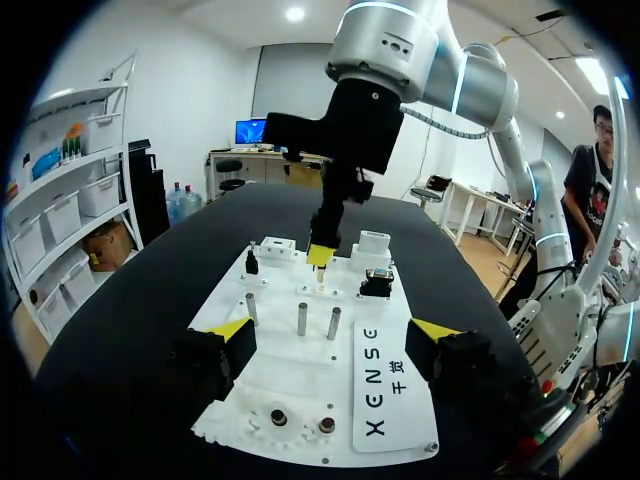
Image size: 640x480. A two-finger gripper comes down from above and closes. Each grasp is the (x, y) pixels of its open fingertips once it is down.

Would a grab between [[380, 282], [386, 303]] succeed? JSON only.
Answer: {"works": true}

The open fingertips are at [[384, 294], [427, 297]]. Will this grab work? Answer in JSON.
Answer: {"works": false, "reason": "finger_hits_object"}

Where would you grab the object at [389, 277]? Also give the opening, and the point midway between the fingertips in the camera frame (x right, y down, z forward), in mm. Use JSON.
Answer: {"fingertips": [[350, 288], [397, 293]], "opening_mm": 62, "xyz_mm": [56, 59, 256]}

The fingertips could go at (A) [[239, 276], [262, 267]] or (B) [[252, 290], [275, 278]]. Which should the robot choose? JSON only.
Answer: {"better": "A", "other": "misses"}

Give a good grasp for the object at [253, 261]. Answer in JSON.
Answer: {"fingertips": [[231, 269], [276, 275]]}

